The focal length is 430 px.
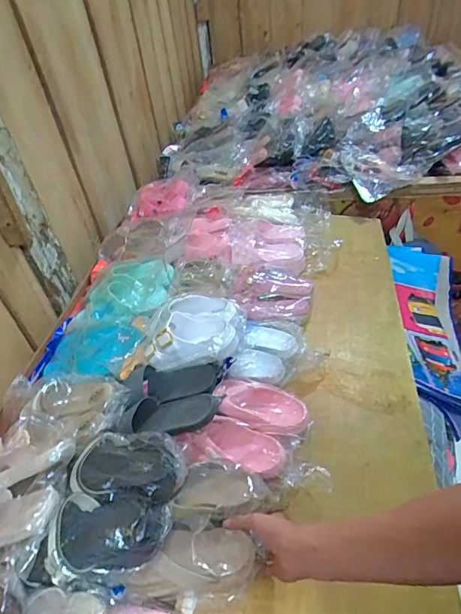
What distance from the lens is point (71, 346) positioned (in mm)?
962

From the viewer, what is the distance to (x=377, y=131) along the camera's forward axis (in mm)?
1507

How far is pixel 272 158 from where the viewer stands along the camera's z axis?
4.933 feet

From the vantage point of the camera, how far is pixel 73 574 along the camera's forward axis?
579 millimetres

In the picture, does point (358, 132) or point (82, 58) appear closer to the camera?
point (82, 58)

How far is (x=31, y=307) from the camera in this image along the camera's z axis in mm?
1054

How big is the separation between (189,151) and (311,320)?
0.963m

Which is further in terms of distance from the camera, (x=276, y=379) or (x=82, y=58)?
(x=82, y=58)

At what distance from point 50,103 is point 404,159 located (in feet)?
3.687

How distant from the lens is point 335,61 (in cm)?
215.6

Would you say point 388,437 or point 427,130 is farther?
point 427,130

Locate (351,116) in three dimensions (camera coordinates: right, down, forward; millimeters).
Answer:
(477, -753, 1701)

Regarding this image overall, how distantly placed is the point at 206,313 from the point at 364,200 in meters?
0.748

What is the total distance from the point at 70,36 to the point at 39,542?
1206 millimetres

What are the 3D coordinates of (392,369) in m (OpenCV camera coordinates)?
(0.339, 0.132, 0.903)

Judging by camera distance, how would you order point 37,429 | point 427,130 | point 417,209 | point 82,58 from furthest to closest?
point 427,130 > point 417,209 > point 82,58 > point 37,429

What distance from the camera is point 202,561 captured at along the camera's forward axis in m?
0.613

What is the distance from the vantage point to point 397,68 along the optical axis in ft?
7.676

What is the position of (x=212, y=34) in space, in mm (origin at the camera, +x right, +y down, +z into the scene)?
(-98, -1515, 2396)

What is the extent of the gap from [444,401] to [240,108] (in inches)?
53.14

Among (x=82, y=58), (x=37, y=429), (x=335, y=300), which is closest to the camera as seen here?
(x=37, y=429)

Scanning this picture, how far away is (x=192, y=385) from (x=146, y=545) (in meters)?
0.333

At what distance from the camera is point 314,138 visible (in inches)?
58.73
